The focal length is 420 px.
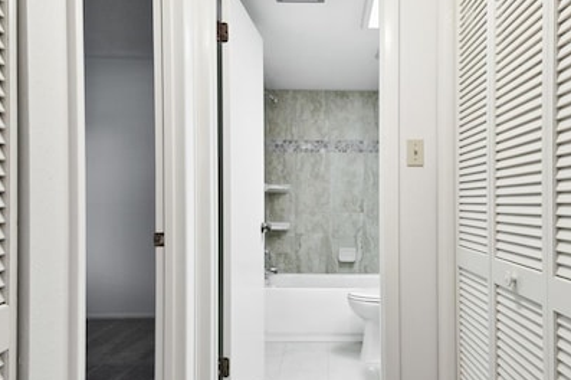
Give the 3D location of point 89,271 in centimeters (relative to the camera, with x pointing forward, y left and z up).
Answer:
(428, 188, -80)

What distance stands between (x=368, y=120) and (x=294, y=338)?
230cm

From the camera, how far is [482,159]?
1356 millimetres

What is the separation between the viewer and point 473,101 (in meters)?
1.44

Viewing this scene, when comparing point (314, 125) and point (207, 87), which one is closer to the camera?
point (207, 87)

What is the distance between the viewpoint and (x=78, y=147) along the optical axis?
38.6 inches

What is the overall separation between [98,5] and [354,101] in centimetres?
238

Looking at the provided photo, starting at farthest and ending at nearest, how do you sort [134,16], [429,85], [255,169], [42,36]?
[134,16] > [255,169] > [429,85] > [42,36]

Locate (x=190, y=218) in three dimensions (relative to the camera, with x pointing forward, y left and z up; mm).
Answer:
(1721, 371, -114)

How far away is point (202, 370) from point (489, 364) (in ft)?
3.69

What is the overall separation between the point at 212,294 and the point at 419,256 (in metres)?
0.88

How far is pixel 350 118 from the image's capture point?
430cm

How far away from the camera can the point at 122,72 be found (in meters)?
4.27

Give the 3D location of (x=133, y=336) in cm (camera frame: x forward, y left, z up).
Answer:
(360, 125, -122)

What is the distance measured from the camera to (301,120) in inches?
170

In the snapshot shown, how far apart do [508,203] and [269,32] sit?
2188 millimetres

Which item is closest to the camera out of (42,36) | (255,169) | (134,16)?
(42,36)

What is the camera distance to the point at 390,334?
1.68m

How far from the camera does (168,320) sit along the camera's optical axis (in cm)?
166

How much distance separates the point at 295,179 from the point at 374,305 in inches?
75.1

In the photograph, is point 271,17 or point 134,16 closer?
point 271,17

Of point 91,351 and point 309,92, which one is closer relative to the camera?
point 91,351

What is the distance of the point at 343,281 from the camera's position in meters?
4.02
